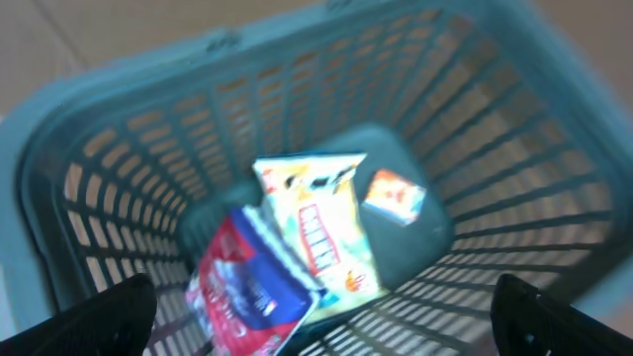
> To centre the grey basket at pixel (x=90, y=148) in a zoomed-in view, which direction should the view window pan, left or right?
Left
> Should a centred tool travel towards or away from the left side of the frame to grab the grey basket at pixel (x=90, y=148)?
Towards
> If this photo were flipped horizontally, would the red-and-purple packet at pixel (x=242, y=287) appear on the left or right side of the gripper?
Right
